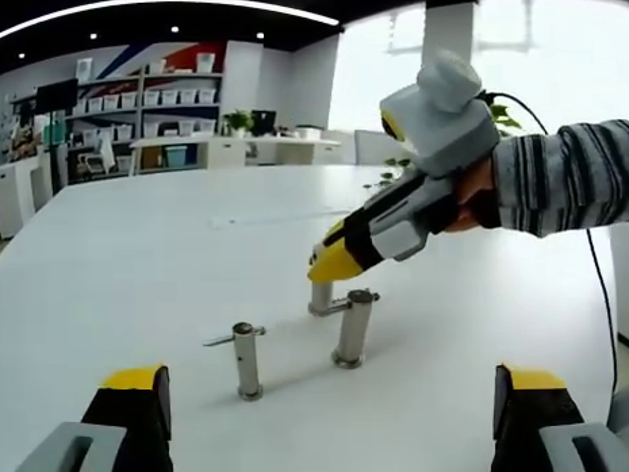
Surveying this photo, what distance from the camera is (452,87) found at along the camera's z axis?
14.2 centimetres

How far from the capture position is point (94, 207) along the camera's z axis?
1.726 ft

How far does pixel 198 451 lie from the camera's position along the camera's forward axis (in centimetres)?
12.8

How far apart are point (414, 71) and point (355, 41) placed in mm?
1430

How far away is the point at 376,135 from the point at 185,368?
1.745 metres

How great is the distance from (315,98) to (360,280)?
4.955m

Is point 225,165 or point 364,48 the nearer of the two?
point 225,165

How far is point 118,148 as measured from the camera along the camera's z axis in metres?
3.826

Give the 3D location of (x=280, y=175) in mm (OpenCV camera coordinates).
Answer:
(-117, -210, 971)

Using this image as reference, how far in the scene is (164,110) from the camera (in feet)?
13.482

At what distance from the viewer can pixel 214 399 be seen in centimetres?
17.0

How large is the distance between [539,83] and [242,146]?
2.883 meters

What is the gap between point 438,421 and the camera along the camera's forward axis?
0.527 ft

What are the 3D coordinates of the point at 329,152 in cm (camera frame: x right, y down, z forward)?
(17.9, -103.2, 342.7)

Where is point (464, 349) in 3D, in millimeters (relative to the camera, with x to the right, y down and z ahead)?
(144, 109, 234)

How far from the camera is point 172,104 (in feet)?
13.412

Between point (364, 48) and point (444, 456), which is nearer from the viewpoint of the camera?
point (444, 456)

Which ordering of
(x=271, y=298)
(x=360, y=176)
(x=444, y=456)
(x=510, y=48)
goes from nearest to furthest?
(x=444, y=456)
(x=271, y=298)
(x=360, y=176)
(x=510, y=48)

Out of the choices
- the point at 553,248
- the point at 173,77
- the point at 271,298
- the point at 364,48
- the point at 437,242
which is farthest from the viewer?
the point at 173,77

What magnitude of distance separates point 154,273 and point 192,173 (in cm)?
67.8

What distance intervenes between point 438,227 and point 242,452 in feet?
0.658

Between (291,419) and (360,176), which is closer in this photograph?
(291,419)

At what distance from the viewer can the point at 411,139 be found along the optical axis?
17.3 cm
